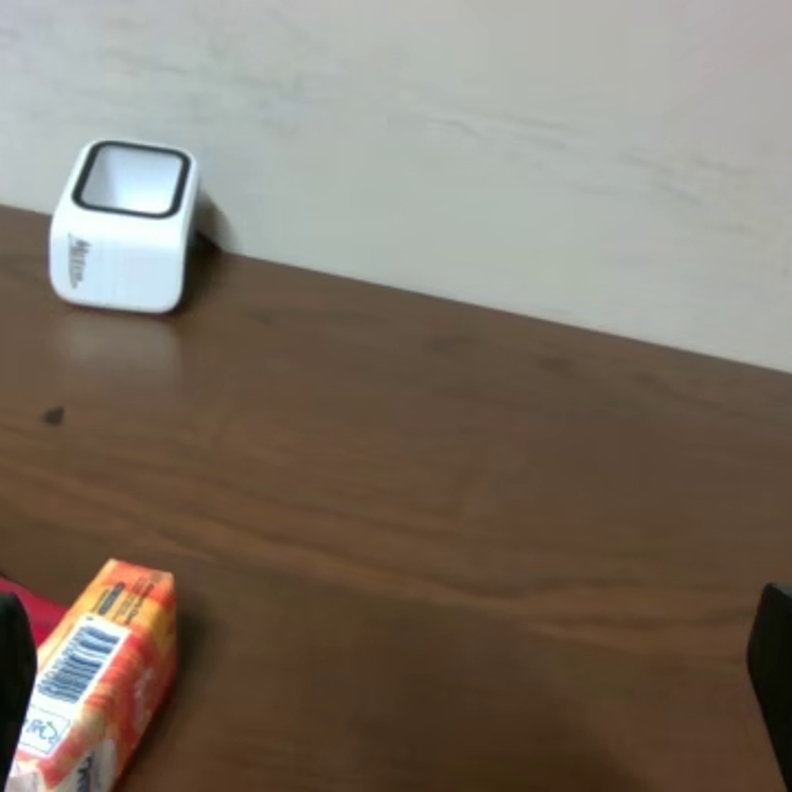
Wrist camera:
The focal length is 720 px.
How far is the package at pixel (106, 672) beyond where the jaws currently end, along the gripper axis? about 8.3cm
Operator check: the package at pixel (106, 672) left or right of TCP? left
